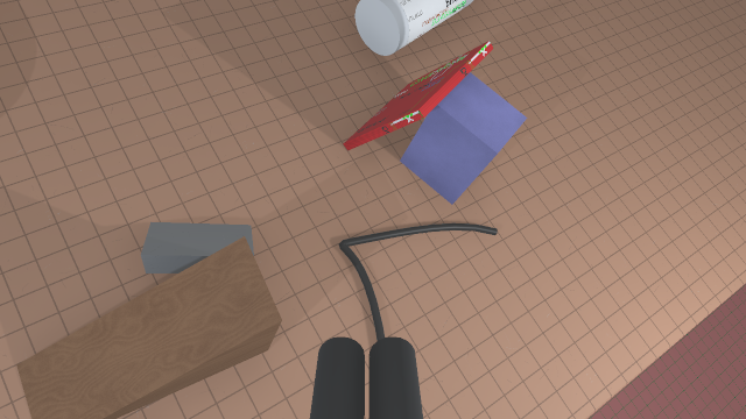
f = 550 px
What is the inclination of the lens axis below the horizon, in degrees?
60
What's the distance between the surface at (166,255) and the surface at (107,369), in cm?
8.4
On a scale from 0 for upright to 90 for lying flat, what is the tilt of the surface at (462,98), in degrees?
90
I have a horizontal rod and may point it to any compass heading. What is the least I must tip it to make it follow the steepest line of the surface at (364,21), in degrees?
90
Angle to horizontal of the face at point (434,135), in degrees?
90
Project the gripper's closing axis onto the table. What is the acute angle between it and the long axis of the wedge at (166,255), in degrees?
5
